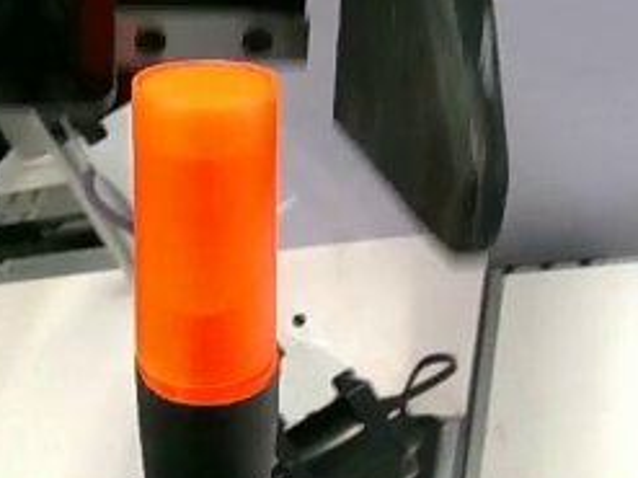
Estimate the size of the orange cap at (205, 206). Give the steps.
Actual size: about 3.6 cm
Endpoints: (205, 63), (205, 404)
Apparent size = 404 - 63 = 341 px
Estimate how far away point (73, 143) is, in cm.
78.7
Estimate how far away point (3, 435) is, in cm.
88.0
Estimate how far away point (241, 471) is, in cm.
12.0
